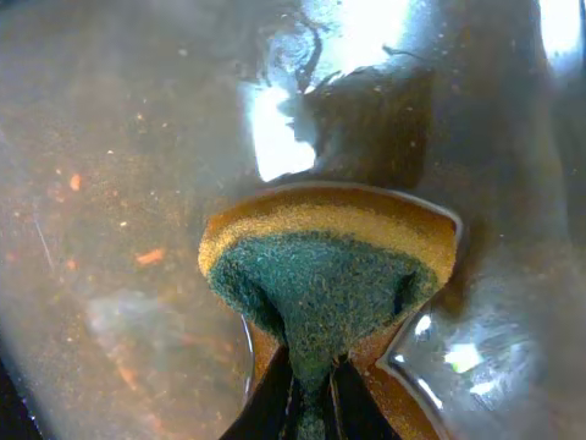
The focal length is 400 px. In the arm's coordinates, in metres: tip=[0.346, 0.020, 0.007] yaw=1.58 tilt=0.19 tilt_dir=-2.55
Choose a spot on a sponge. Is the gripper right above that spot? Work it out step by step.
Sponge: at (329, 257)
Where the gripper would land: (309, 364)
Offset right in the picture ≈ 0.005 m
Offset up in the picture ≈ 0.030 m
Picture right, in the arm's axes = (cos(yaw), sin(yaw)) = (cos(1.58), sin(1.58)) = (-0.009, 1.000)
Picture up, in the arm's axes = (-sin(yaw), cos(yaw)) = (-1.000, -0.009)
Move = offset right × picture right + offset up × picture up = 0.005 × (-0.009, 1.000) + 0.030 × (-1.000, -0.009) = (-0.030, 0.005) m
New position = tip + move = (0.346, 0.020) + (-0.030, 0.005) = (0.316, 0.025) m
Distance to move = √((-0.030)² + 0.005²) = 0.030 m
Lined up (within 0.02 m)? 0.030 ≥ 0.02, so no
